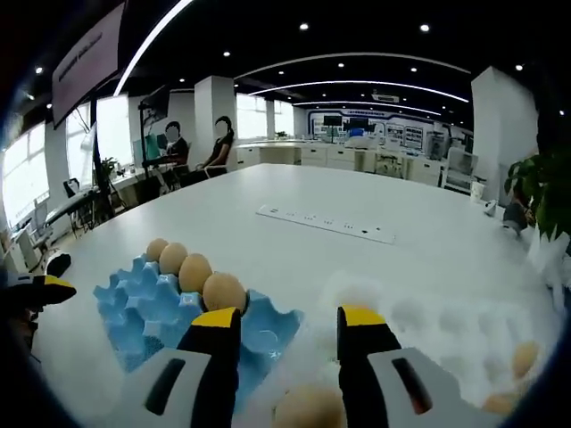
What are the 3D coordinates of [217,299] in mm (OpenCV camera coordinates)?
(-61, 67, 143)

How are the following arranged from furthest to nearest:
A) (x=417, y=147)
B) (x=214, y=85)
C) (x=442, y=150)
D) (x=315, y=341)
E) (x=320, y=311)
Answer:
(x=417, y=147)
(x=214, y=85)
(x=442, y=150)
(x=320, y=311)
(x=315, y=341)

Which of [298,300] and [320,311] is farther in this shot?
[298,300]

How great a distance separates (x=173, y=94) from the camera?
3331 millimetres

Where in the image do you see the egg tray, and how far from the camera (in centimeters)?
(138,311), 12.4 centimeters

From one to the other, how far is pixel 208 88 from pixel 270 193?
13.974 ft

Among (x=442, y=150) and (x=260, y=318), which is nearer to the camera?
(x=260, y=318)

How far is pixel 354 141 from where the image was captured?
7.727 ft

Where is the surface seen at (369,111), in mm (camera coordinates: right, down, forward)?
(2835, -3860, 5314)

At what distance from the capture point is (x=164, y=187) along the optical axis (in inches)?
70.63

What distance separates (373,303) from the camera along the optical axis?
14.9cm

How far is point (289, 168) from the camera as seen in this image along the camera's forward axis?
94.3 cm

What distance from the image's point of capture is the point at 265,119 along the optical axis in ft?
18.68

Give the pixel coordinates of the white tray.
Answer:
[436, 334]

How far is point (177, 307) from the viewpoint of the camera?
0.15m

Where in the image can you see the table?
(241,196)

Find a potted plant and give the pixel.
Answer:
[540,192]

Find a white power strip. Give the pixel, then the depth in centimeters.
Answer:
[326,223], 36.9 centimeters

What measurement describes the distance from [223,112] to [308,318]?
4.67m

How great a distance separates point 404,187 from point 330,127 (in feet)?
17.75

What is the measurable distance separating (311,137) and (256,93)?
2497 millimetres

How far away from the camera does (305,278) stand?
0.23 metres
